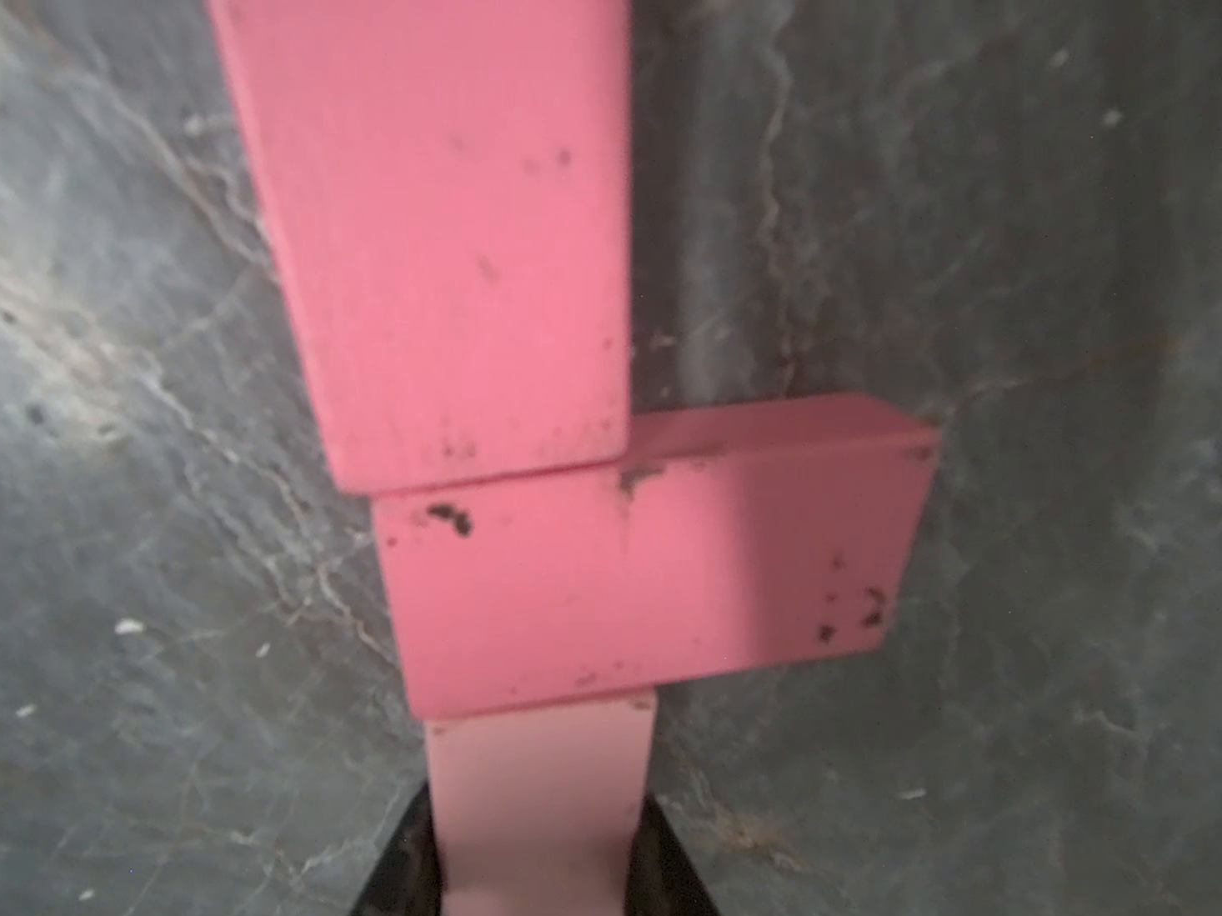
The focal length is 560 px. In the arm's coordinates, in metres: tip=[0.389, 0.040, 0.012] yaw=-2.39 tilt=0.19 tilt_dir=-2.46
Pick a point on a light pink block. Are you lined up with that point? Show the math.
Light pink block: at (538, 804)
Spot straight below the gripper: (542, 820)
Gap right in the picture ~ -0.003 m
Gap up in the picture ~ 0.019 m
Picture right, in the arm's axes = (cos(yaw), sin(yaw)) = (cos(-2.39), sin(-2.39)) = (-0.731, -0.683)
Picture up, in the arm's axes = (-sin(yaw), cos(yaw)) = (0.683, -0.731)
Move = gap right * picture right + gap up * picture up = -0.003 * (-0.731, -0.683) + 0.019 * (0.683, -0.731) = (0.015, -0.012) m
New position = tip + move = (0.389, 0.040) + (0.015, -0.012) = (0.404, 0.028) m
Length of the move = sqrt(0.015**2 + (-0.012)**2) = 0.019 m
Lined up (within 0.02 m)? 0.019 < 0.02, so yes
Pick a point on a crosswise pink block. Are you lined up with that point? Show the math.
Crosswise pink block: at (641, 571)
Spot straight below the gripper: (542, 820)
Gap right in the picture ~ 0.007 m
Gap up in the picture ~ 0.055 m
Picture right, in the arm's axes = (cos(yaw), sin(yaw)) = (cos(-2.39), sin(-2.39)) = (-0.731, -0.683)
Picture up, in the arm's axes = (-sin(yaw), cos(yaw)) = (0.683, -0.731)
Move = gap right * picture right + gap up * picture up = 0.007 * (-0.731, -0.683) + 0.055 * (0.683, -0.731) = (0.032, -0.045) m
New position = tip + move = (0.389, 0.040) + (0.032, -0.045) = (0.421, -0.005) m
Length of the move = sqrt(0.032**2 + (-0.045)**2) = 0.055 m
Lined up (within 0.02 m)? 0.055 >= 0.02, so no
